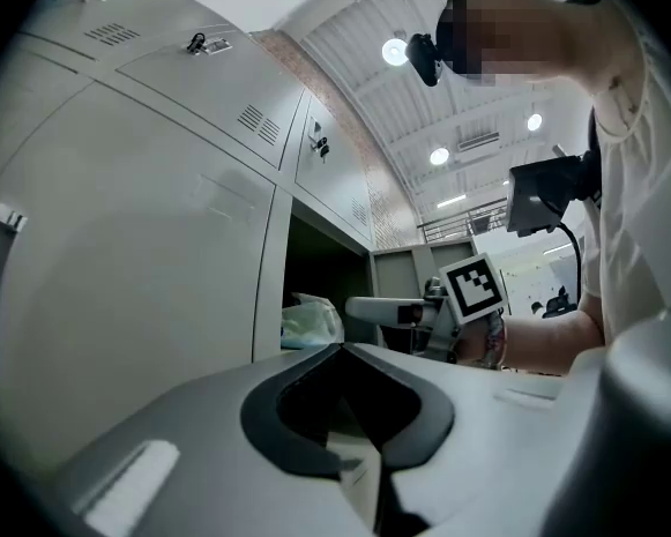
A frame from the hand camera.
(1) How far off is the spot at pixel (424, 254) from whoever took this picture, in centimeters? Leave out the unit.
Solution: 38
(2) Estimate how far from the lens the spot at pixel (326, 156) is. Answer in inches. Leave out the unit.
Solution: 14
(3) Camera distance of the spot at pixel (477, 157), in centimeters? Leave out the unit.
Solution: 333
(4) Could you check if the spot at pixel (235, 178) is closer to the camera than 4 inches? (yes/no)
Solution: No.
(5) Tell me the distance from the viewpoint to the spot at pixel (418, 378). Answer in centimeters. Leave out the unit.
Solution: 6
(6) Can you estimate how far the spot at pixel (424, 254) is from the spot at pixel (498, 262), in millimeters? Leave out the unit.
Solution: 4628
